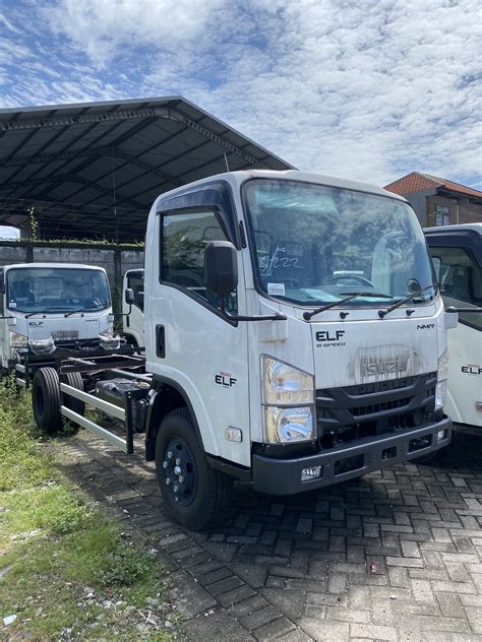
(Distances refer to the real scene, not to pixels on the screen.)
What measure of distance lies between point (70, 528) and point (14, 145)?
15.6 m

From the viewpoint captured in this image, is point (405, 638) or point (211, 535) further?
point (211, 535)

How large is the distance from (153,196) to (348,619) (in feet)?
73.3

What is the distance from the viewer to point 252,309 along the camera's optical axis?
10.1ft

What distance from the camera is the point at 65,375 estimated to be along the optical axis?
6164mm

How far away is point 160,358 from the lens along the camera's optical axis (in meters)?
4.14

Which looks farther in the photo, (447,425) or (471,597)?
(447,425)

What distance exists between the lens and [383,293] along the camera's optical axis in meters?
3.62

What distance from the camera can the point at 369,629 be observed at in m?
2.69

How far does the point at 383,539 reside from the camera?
3643mm

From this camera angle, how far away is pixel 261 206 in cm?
331

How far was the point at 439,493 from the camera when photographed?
4.43 metres

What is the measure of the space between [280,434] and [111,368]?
389 centimetres

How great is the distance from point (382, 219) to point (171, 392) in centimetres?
218

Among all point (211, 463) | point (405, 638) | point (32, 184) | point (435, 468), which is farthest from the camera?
point (32, 184)

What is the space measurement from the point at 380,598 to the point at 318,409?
115 centimetres

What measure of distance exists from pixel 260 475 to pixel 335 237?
5.62ft

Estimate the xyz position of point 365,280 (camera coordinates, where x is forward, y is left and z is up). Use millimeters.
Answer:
(3582, -895, 289)

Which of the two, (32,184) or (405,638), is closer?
(405,638)

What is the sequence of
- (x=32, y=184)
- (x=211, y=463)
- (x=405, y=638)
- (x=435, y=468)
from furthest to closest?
(x=32, y=184), (x=435, y=468), (x=211, y=463), (x=405, y=638)

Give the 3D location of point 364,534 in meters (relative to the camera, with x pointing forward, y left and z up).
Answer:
(3.73, -0.93, -1.60)

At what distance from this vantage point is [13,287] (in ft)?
25.7

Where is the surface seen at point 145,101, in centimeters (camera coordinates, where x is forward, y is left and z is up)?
(1369, 261, 605)
